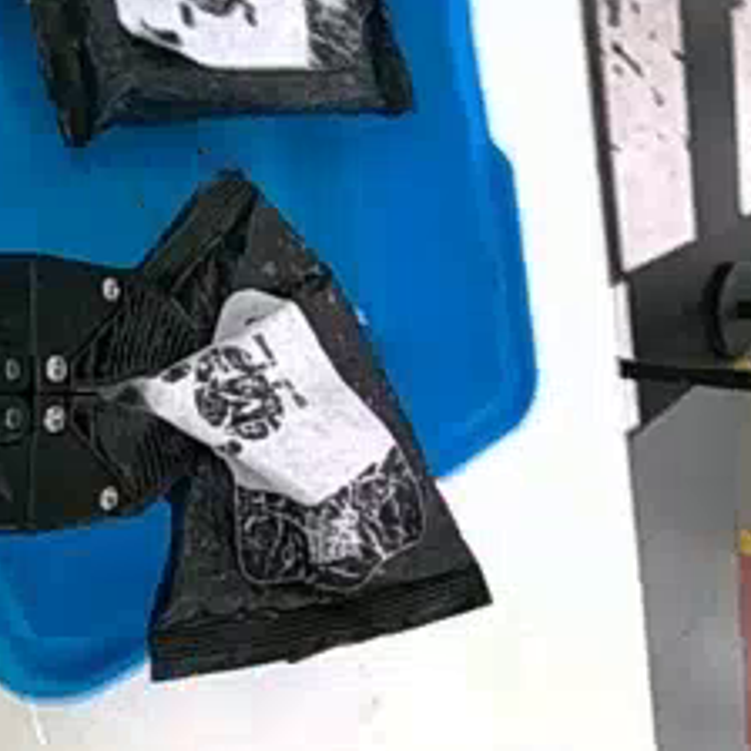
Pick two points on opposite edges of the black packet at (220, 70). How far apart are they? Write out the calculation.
True size ≈ 13.5 cm
Opposite edges: (41, 70), (407, 70)
Size in the image = 407 − 41 = 366 px
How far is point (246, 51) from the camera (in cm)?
25.4
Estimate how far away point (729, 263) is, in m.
2.30
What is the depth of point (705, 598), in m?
2.47
